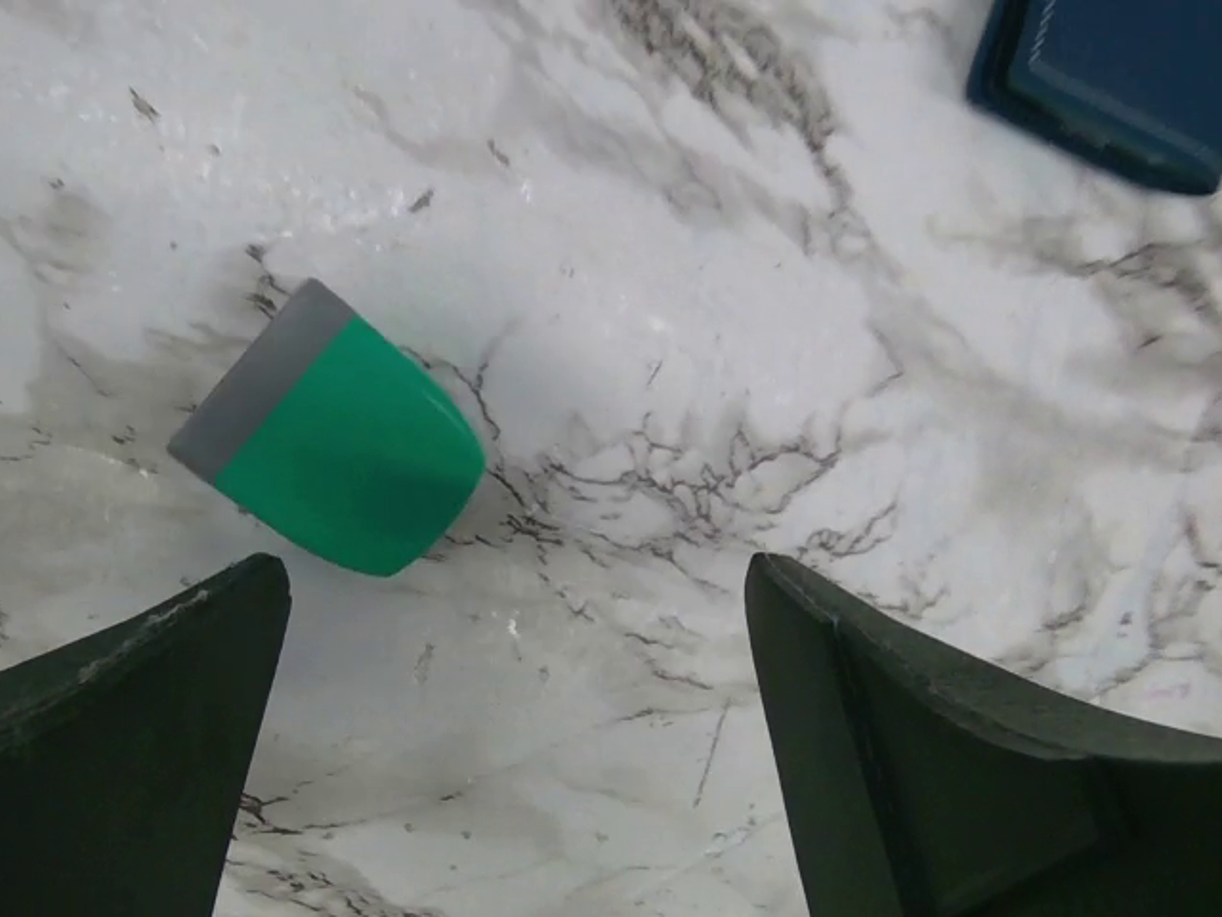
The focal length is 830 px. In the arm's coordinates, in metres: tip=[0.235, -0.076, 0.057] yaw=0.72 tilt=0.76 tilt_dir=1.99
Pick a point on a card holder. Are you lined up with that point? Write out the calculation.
Card holder: at (1121, 77)
Spot straight below the gripper: (473, 521)
Offset right in the image ≈ 0.149 m
Offset up in the image ≈ 0.102 m
Image right, in the arm's axes = (cos(yaw), sin(yaw)) = (cos(0.72), sin(0.72)) = (0.752, 0.659)
Image up, in the arm's axes = (-sin(yaw), cos(yaw)) = (-0.659, 0.752)
Move = offset right * image right + offset up * image up = 0.149 * (0.752, 0.659) + 0.102 * (-0.659, 0.752) = (0.045, 0.175) m
New position = tip + move = (0.235, -0.076) + (0.045, 0.175) = (0.280, 0.099) m
Distance to move = sqrt(0.045^2 + 0.175^2) = 0.181 m
Lined up (within 0.02 m)? 0.181 >= 0.02, so no
